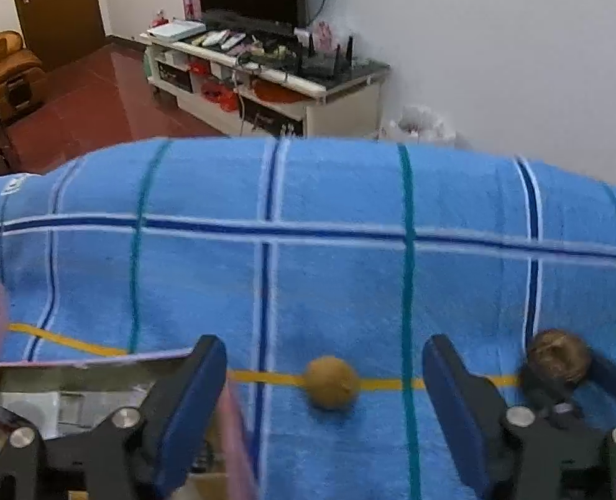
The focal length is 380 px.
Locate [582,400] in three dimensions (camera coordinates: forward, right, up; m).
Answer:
(0.170, 0.162, -0.091)

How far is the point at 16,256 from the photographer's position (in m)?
0.23

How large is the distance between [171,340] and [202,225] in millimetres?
69

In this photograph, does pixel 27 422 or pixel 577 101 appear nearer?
pixel 27 422

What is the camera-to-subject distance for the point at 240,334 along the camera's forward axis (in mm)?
205

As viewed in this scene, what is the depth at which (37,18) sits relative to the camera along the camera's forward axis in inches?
100.73

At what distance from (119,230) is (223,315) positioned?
0.279 ft

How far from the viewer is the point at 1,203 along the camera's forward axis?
0.810 ft

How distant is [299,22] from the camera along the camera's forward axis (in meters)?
1.37

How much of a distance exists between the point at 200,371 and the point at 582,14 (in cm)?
124.3

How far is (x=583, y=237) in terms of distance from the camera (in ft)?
0.64

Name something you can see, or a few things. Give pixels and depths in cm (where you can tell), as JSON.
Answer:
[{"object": "small brown fruit", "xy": [330, 382], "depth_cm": 17.5}, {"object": "pink box", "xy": [245, 492]}]

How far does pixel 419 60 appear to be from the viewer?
4.050 feet

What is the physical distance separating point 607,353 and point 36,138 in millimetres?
2892

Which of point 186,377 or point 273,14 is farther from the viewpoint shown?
point 273,14

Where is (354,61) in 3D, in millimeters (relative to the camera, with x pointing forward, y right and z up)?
(1372, 179, 750)

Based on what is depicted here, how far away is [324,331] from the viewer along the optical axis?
203mm
